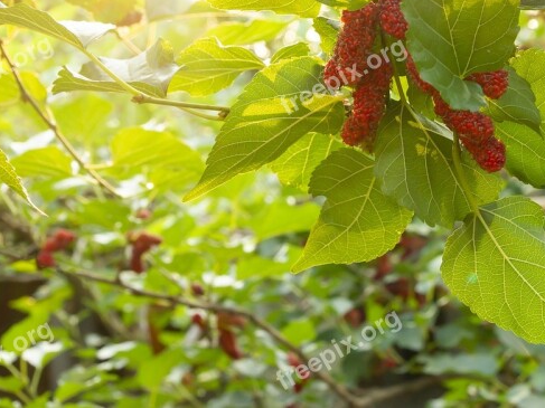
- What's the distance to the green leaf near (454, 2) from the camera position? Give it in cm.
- 38.2cm or so.
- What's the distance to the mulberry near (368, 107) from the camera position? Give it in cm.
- 40.6cm or so.
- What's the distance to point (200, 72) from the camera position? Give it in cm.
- 44.5cm or so.
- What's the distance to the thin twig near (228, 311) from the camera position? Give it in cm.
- 72.2cm or so.
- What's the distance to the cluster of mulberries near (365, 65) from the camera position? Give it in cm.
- 40.0cm or so.
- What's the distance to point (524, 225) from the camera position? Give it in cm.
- 42.0cm or so.
